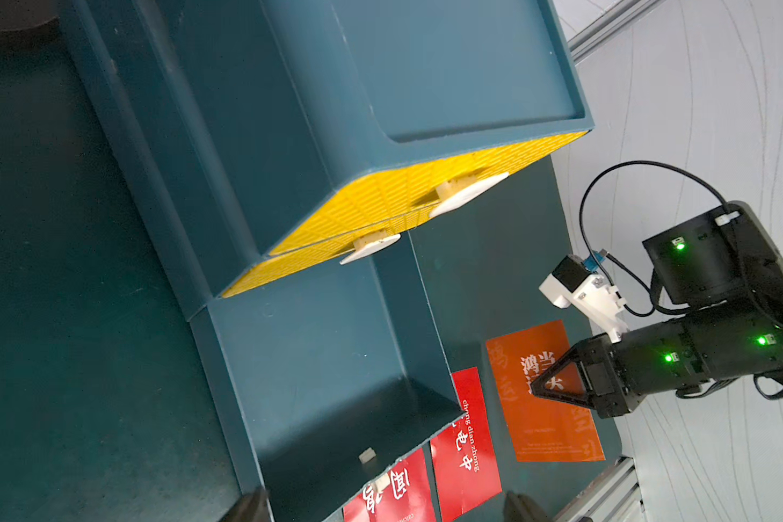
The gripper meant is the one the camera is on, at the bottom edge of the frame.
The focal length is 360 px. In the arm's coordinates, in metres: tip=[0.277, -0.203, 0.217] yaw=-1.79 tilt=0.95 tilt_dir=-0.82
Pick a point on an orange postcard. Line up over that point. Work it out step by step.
Orange postcard: pixel (551, 428)
Where the gripper would land: (207, 456)
Offset right in the image ≈ 0.333 m
Offset up in the image ≈ 0.013 m
Image right, in the arm's axes = (cos(yaw), sin(yaw)) = (cos(-1.79), sin(-1.79)) = (-0.217, -0.976)
Image up, in the arm's axes = (-sin(yaw), cos(yaw)) = (0.976, -0.217)
Move = offset right · image right + offset up · image up = 0.333 · (-0.217, -0.976) + 0.013 · (0.976, -0.217) = (-0.060, -0.328) m
New position = tip + move = (0.277, -0.203) + (-0.060, -0.328) = (0.217, -0.531) m
Length of the move = √((-0.060)² + (-0.328)²) = 0.333 m
Lined up before the move (within 0.02 m)? 0.333 ≥ 0.02, so no
